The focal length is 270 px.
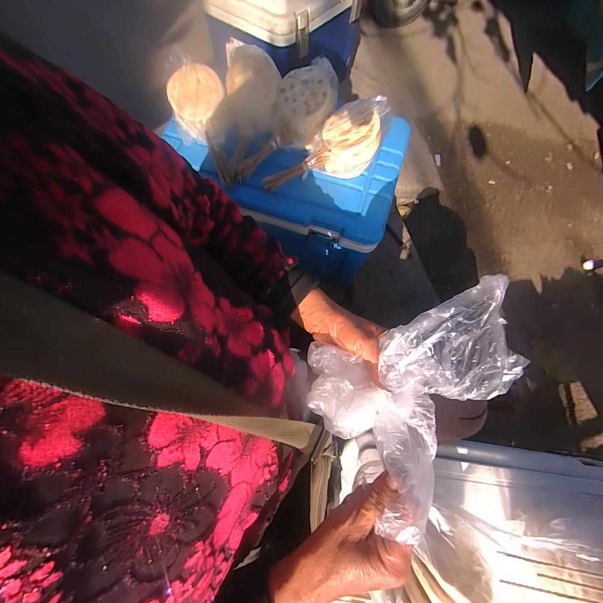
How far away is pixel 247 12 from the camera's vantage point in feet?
2.219

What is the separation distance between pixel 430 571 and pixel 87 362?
1.462ft

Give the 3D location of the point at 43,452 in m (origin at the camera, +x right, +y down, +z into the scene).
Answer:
(-0.106, 0.062, 0.111)

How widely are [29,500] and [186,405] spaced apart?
6.7cm

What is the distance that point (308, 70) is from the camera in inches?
22.21

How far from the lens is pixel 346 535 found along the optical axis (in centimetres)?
21.7

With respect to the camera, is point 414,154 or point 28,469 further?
point 414,154

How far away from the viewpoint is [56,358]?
0.384 feet

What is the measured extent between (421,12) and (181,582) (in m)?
2.533

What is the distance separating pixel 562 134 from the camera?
4.515ft

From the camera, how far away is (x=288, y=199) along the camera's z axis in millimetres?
614

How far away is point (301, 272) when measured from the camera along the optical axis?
1.104ft

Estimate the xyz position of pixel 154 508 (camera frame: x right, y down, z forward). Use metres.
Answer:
(-0.085, 0.120, 0.157)

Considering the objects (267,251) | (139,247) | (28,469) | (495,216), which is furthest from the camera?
(495,216)

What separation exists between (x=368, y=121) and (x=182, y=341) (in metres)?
0.574

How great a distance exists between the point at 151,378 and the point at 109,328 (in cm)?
3.4

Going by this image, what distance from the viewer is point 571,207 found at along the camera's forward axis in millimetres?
1242

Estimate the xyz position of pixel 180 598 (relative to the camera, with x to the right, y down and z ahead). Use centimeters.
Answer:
(-7.9, 19.3, 17.7)

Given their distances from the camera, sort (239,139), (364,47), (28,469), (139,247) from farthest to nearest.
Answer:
(364,47)
(239,139)
(139,247)
(28,469)

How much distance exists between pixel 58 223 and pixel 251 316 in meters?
0.142

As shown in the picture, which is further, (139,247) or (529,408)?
(529,408)

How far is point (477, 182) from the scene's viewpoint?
4.253 ft

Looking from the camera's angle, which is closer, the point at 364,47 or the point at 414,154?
the point at 414,154
